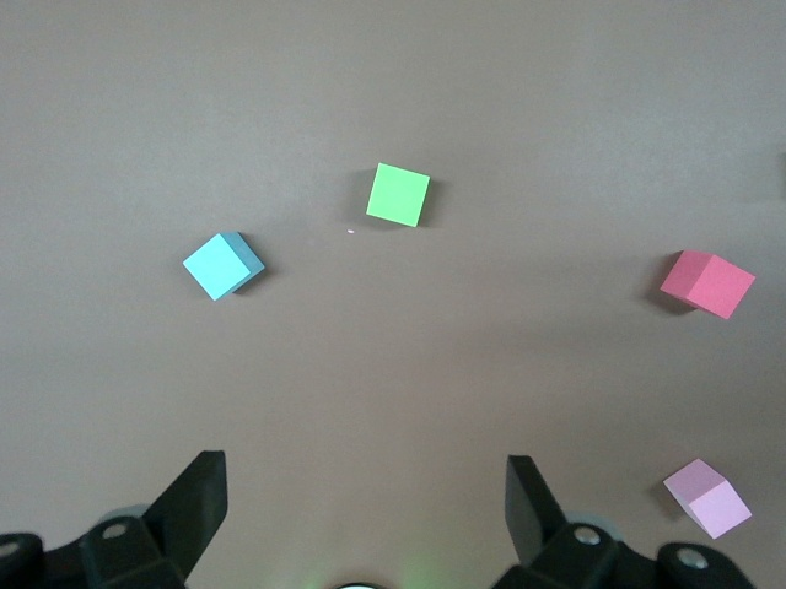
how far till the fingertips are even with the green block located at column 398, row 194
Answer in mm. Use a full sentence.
To be level with the green block located at column 398, row 194, the gripper must still advance 401 mm.
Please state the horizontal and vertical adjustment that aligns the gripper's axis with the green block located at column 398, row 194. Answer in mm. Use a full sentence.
The in-plane displacement from the gripper axis to the green block located at column 398, row 194 amounts to 12 mm right and 150 mm up.
